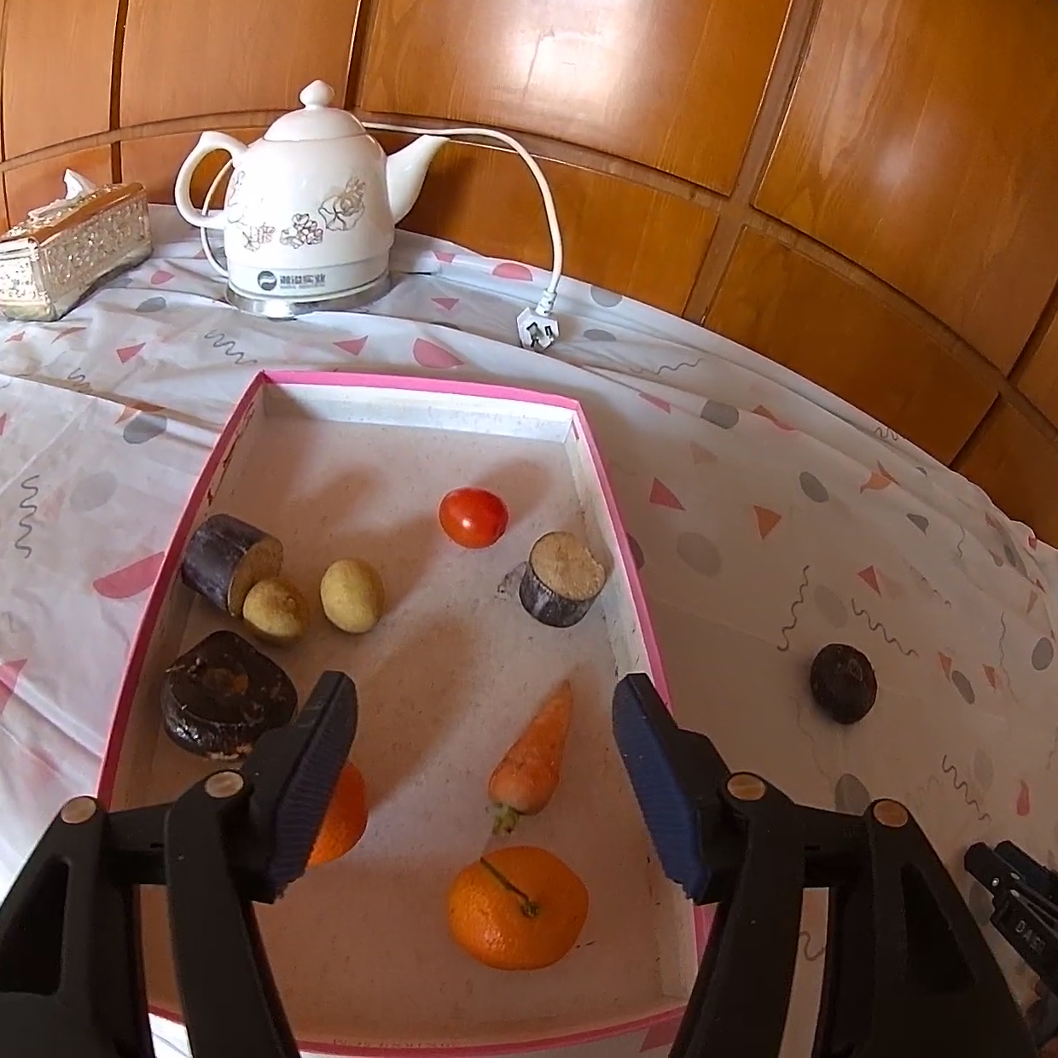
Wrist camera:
> If the image is turned a quarter turn clockwise, does the carrot end up higher or lower than the white electric kettle?
A: higher
B: lower
B
> With equal real widths, which would appear wider in the image: the tomato seen at <473, 518> or the dark round fruit seen at <224, 704>?
A: the dark round fruit
B: the tomato
A
> Sorting by position in the frame with the highest in the image listed first, which of the white electric kettle or the carrot comes first?
A: the white electric kettle
B: the carrot
A
> Which of the carrot or the white electric kettle could be slid left, as the camera sees it, without getting any closer to the other?
A: the white electric kettle
B: the carrot
A
> If the dark round fruit seen at <224, 704> were pushed a little toward the right edge of the frame, would it get farther from the centre?
A: yes
B: no
B
> If the dark round fruit seen at <224, 704> and the tomato seen at <473, 518> swapped places, which one would move rightward in the picture, the tomato seen at <473, 518> or the dark round fruit seen at <224, 704>?
A: the dark round fruit
B: the tomato
A
